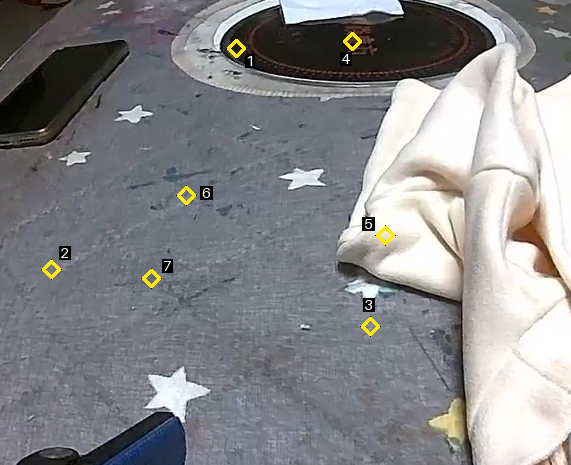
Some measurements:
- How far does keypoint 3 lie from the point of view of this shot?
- 23.8 cm.
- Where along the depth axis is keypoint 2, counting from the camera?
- 28.6 cm.
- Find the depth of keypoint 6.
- 32.5 cm.
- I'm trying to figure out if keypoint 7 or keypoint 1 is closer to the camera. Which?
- Keypoint 7.
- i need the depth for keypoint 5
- 25.1 cm.
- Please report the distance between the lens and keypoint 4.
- 49.9 cm.
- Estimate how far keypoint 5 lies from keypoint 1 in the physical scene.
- 30.6 cm.
